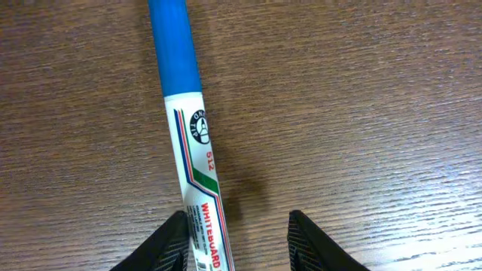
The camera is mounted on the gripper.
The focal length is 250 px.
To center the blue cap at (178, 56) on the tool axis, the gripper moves 2.3 centimeters to the left and 5.9 centimeters up.
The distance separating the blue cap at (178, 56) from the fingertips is 6.7 centimeters.
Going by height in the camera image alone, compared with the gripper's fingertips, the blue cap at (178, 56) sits higher.
